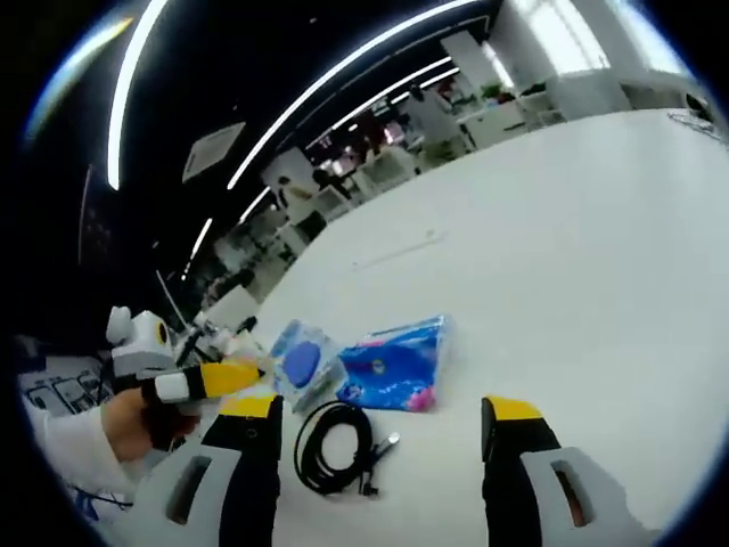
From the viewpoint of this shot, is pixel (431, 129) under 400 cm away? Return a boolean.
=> True
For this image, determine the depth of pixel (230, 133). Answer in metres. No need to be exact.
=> 2.32 m
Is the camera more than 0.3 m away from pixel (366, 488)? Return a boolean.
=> False
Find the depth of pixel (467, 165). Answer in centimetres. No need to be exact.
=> 68 cm
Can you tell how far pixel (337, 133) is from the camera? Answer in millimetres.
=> 3000 mm
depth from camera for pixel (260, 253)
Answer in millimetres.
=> 4973 mm
